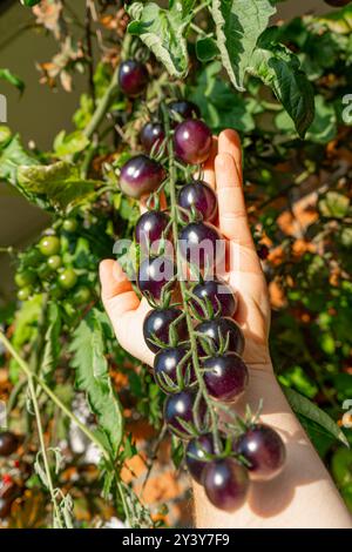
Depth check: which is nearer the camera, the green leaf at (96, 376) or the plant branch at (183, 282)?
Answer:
The plant branch is closer.
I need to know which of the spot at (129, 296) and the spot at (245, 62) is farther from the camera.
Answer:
The spot at (129, 296), by depth.
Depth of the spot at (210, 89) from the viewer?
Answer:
Roughly 79 cm.
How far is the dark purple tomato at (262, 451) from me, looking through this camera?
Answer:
Roughly 49 cm from the viewpoint.
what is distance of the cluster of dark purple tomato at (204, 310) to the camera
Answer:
Somewhere near 55 cm.
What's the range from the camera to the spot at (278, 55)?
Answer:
Approximately 56 cm.
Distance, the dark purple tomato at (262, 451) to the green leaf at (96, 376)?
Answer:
23 cm or so.
